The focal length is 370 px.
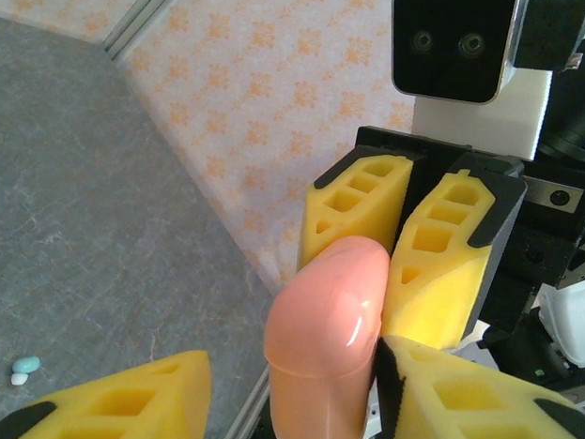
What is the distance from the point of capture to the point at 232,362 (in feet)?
1.878

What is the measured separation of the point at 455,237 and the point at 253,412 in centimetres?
54.1

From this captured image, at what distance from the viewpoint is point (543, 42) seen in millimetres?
123

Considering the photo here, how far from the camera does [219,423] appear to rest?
0.491 m

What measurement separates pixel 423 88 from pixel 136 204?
539mm

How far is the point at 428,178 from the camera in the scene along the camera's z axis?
15.7 cm

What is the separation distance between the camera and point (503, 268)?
0.148 meters

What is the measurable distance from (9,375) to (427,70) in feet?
1.366

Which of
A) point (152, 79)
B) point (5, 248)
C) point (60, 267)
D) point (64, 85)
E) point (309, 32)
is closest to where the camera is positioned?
point (5, 248)

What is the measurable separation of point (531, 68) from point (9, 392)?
442mm

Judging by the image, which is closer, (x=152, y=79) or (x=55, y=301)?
(x=55, y=301)

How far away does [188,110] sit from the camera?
2.605ft

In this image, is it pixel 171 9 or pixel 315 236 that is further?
pixel 171 9

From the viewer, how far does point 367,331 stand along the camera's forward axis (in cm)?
7.5

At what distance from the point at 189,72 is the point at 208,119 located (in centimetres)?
10.5

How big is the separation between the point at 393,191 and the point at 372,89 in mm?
606

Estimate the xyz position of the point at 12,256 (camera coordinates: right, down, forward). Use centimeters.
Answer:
(-30.2, 4.0, 38.9)

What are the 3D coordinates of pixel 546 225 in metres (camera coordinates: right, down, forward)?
(0.097, 0.002, 0.142)

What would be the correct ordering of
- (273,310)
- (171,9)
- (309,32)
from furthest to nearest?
(171,9) > (309,32) > (273,310)

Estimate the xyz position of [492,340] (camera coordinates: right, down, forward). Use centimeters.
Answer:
(23.2, 14.1, 42.9)

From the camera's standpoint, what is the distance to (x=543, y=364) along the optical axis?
0.399 meters

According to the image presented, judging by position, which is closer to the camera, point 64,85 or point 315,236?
point 315,236

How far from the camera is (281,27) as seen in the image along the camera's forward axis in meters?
0.702
